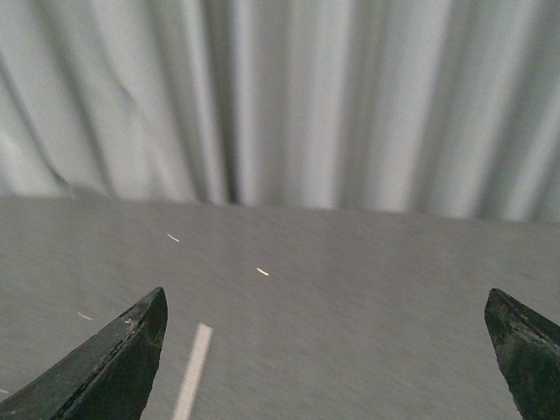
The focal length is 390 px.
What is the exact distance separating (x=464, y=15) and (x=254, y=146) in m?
0.357

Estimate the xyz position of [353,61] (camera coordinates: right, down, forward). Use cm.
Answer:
(10.7, -21.8, 56.3)

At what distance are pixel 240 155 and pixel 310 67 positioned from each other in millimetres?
179

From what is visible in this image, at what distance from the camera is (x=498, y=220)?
648 mm

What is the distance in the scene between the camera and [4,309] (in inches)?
16.13

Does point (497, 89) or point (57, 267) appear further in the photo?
point (497, 89)

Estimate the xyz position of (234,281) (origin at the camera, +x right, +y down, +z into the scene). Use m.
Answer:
(-0.055, 0.087, 0.473)

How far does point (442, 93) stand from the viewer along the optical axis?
1.921 feet

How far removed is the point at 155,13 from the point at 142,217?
28.4cm

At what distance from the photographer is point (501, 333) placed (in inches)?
3.58

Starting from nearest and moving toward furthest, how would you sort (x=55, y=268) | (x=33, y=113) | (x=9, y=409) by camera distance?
(x=9, y=409), (x=55, y=268), (x=33, y=113)

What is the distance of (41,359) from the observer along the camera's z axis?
36.8 cm

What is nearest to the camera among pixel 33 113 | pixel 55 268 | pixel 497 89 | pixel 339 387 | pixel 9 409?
pixel 9 409

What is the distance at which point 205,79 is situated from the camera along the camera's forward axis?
22.20 inches

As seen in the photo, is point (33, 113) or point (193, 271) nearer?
point (193, 271)

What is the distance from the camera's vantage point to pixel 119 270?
471 millimetres

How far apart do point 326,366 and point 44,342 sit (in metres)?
0.283

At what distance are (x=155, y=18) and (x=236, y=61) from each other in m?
0.123

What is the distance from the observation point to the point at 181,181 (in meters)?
0.651

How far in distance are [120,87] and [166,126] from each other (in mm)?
86

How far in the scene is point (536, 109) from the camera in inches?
22.66

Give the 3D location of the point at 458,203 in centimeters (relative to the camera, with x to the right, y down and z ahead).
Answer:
(30.6, -1.1, 65.1)

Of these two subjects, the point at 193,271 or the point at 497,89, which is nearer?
the point at 193,271
